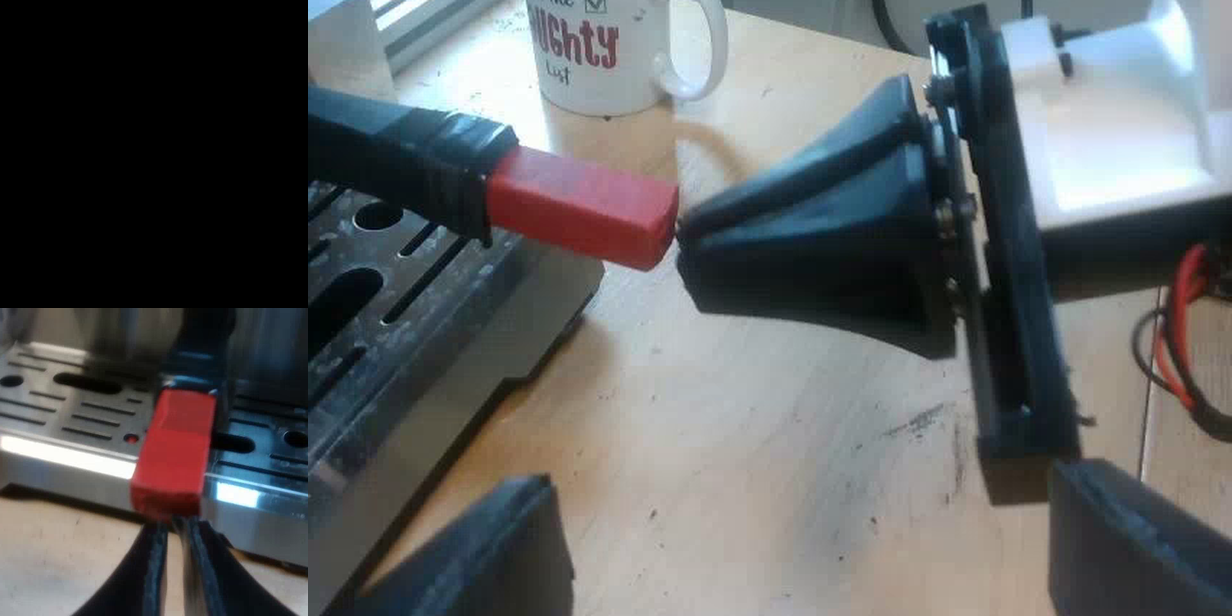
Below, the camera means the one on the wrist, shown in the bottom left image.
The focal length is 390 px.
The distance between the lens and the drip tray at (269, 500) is 23.5 cm.
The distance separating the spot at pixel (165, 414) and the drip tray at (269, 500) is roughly 12.6 cm.
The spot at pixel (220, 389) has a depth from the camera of 14.2 cm.
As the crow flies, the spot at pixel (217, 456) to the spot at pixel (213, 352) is 11.4 cm.
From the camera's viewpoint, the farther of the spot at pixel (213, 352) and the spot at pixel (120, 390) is the spot at pixel (120, 390).
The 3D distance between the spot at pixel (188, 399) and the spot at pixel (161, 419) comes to 1.5 cm.
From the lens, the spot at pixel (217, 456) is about 26.0 cm away.
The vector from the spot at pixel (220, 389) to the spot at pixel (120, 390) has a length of 18.8 cm.
